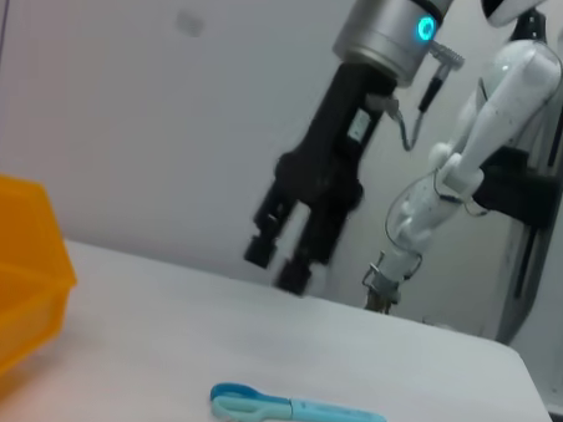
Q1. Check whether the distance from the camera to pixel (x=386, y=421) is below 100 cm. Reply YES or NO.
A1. YES

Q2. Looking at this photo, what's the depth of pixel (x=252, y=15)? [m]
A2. 0.812 m

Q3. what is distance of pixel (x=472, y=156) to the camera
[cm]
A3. 185.3 cm

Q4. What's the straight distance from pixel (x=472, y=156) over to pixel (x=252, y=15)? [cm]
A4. 115.8 cm

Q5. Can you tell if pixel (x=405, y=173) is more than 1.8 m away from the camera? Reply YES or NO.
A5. YES

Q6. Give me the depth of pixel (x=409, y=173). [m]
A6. 2.519 m

